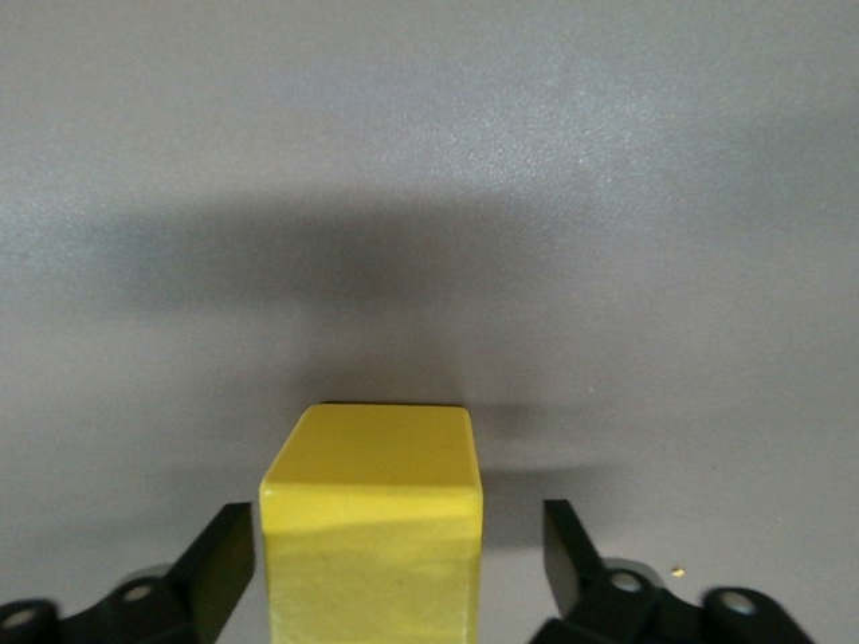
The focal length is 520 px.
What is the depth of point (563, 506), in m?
0.141
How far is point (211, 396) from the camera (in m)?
0.154
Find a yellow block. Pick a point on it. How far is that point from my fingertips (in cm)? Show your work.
Where the fingertips would meet: at (398, 513), depth ≈ 16.4 cm
Yellow block: at (371, 495), depth ≈ 10.8 cm
Ahead = object depth - fingertip depth = 10.8 - 16.4 = -5.6 cm
Right of the fingertips ≈ -0.2 cm
Down from the fingertips ≈ -2.4 cm
Straight-line distance = sqrt(ahead^2 + right^2 + down^2) = sqrt((-5.6)^2 + (-0.2)^2 + (-2.4)^2) = 6.1 cm
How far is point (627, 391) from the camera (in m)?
0.152
